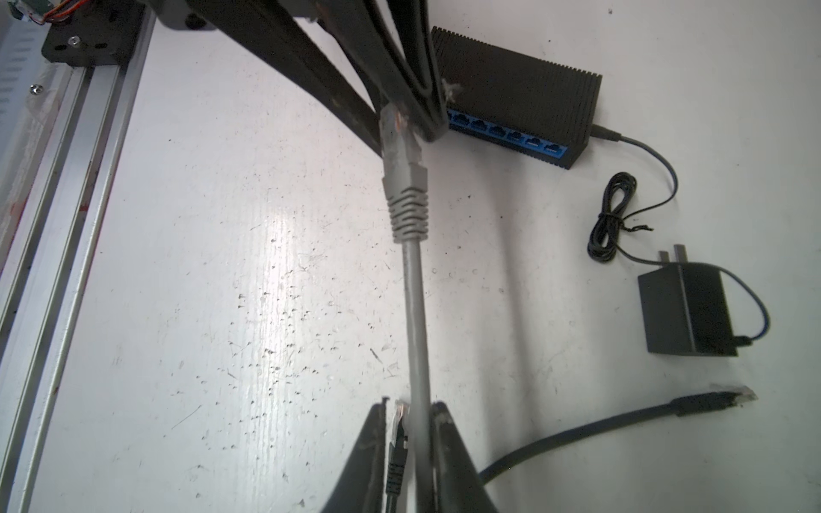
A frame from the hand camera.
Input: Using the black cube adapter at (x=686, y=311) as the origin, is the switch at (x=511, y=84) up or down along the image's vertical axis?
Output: Up
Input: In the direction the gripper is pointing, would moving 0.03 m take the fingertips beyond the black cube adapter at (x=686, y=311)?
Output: No
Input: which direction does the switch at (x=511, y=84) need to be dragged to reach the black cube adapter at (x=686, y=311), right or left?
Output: Right
